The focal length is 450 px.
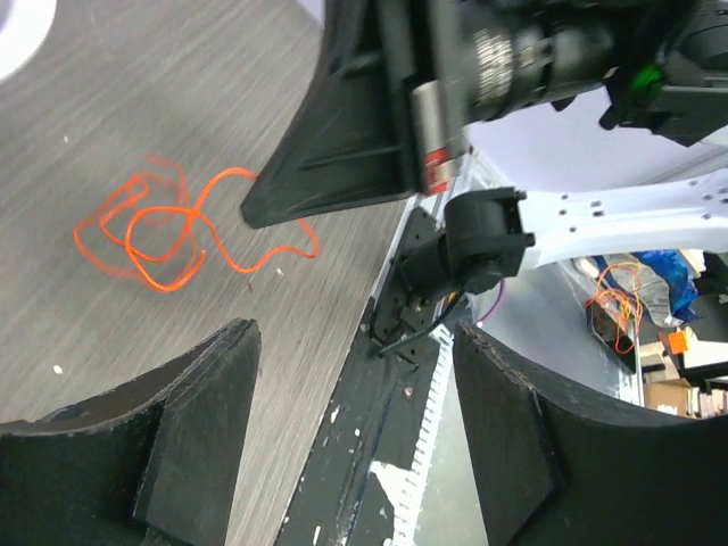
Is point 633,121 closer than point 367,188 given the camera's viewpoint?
No

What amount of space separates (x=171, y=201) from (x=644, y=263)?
0.761 metres

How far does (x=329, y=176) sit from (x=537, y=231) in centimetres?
25.4

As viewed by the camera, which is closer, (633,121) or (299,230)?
(633,121)

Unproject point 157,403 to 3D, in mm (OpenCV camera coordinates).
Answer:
(-37, 23, 79)

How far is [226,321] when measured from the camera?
0.361 meters

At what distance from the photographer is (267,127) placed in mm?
461

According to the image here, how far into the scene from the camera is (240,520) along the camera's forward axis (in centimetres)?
31.5

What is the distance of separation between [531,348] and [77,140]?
0.574 meters

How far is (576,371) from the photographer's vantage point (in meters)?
0.681

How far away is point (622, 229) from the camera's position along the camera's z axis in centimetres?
38.4

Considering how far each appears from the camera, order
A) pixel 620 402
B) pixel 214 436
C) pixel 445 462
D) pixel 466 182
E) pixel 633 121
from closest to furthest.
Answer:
pixel 620 402 < pixel 214 436 < pixel 633 121 < pixel 445 462 < pixel 466 182

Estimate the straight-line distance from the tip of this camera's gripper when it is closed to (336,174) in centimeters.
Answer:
8.4

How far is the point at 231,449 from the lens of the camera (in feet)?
0.383

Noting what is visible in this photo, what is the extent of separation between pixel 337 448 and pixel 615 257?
0.641m

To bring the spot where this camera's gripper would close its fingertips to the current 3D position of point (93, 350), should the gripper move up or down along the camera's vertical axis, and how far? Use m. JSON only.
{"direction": "down", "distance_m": 0.032}

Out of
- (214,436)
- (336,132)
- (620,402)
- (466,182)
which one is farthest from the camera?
(466,182)

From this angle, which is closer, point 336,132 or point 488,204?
point 336,132

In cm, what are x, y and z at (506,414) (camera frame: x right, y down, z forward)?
(3.0, 3.0, 9.5)

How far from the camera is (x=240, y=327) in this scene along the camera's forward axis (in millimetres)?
132

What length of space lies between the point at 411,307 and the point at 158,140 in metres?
0.289

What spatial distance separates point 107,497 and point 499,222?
0.383 m

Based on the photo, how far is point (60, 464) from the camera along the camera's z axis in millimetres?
51

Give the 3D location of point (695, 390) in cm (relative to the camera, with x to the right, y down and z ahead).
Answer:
(189.6, 66.2, 253.4)

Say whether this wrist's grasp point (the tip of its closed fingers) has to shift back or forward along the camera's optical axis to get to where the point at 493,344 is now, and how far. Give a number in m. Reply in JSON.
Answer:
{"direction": "back", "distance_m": 0.033}

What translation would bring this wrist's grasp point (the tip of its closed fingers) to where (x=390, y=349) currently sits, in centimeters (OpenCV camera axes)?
(2.9, 5.6, 29.5)

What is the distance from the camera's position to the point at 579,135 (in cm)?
65.6
